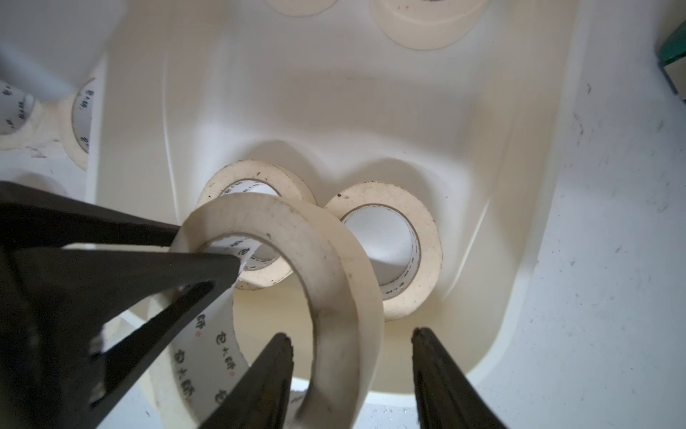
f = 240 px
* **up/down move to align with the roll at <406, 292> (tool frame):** down by 67 millimetres
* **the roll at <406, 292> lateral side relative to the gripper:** right
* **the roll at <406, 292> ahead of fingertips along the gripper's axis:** 98 millimetres
